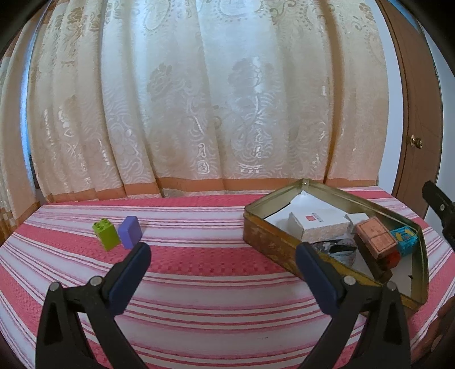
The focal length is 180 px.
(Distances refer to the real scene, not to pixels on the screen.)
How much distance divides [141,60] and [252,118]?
11.49 inches

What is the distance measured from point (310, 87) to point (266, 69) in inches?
4.44

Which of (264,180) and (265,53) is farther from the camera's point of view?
(264,180)

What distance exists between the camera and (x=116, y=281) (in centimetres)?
6.4

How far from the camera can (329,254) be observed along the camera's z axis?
168 millimetres

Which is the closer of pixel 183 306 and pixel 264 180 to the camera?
pixel 183 306

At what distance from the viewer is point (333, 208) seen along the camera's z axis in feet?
0.996

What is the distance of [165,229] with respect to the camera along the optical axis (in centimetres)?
28.6

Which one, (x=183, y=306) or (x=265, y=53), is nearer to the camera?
(x=183, y=306)

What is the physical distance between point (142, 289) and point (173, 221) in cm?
15.1

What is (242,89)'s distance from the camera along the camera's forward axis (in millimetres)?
302

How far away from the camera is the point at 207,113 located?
0.316m

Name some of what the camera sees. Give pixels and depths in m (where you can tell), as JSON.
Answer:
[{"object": "gold metal tin", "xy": [270, 244], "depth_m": 0.210}, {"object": "striped pink cloth", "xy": [204, 255], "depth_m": 0.231}, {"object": "blue patterned brick", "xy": [405, 238]}, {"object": "crumpled grey wrapper", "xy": [339, 250], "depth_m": 0.164}, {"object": "patterned cream curtain", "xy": [199, 99], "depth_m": 0.294}, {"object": "pink-brown block", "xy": [375, 238]}]

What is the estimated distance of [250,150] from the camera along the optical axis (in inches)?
14.30

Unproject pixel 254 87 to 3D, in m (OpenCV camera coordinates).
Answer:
(0.064, -0.213, 0.296)

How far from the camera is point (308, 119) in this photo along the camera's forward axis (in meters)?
0.339

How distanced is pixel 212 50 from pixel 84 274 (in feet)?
1.538

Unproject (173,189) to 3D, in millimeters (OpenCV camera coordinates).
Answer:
(-123, -12, 418)
